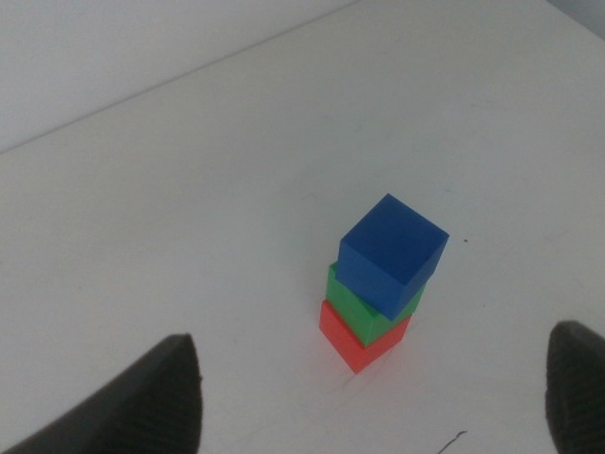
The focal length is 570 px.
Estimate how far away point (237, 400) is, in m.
0.452
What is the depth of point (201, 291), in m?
0.511
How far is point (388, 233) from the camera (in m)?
0.360
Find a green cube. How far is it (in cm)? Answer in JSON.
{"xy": [368, 323], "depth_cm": 39.1}
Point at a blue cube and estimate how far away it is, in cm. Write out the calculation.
Location: (391, 246)
Edges: (358, 294), (419, 214)
Span in pixels = √((419 - 358)² + (294 - 214)²) = 101 px
True span ≈ 6.7 cm
Depth = focal length × true span / span in pixels = 570 × 6.7 / 101 = 37.8 cm
